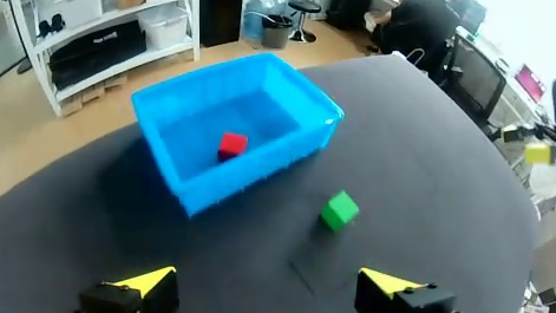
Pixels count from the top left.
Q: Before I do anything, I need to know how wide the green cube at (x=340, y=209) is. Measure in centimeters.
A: 4.7 centimetres.
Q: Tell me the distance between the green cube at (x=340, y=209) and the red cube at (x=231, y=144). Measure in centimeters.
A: 14.8 centimetres.
